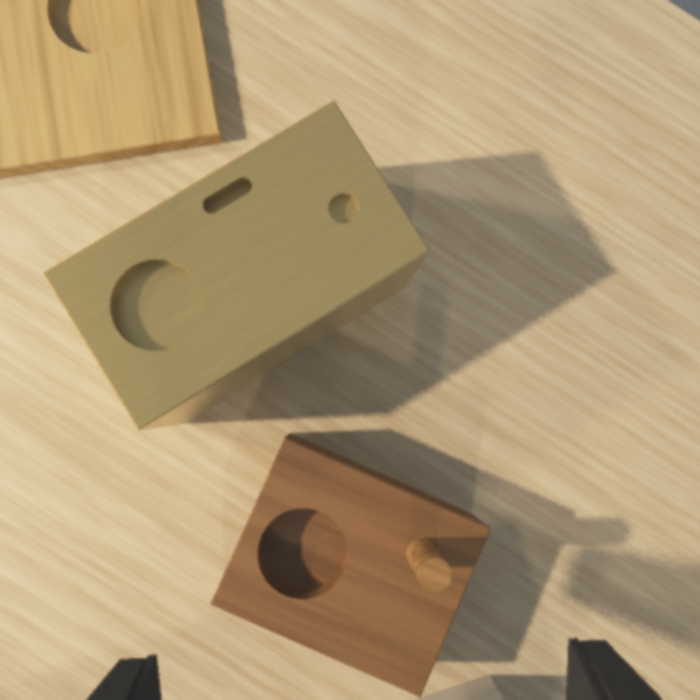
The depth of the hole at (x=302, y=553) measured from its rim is 12 mm.
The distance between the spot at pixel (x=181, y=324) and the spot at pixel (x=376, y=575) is 97 mm.
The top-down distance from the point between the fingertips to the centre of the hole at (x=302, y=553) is 19 mm.
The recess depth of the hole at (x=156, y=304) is 6 mm.
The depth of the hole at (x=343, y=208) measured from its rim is 4 mm.
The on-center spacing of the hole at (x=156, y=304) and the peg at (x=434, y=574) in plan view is 104 mm.
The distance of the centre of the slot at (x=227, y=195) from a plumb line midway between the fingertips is 119 mm.
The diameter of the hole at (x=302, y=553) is 28 mm.
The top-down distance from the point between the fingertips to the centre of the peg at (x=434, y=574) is 24 mm.
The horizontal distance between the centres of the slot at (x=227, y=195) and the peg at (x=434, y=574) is 117 mm.
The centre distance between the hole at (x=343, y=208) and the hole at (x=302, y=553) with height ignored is 100 mm.
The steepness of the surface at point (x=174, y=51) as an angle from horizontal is 0 degrees.
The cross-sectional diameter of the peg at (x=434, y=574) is 9 mm.
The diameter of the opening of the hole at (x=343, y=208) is 8 mm.
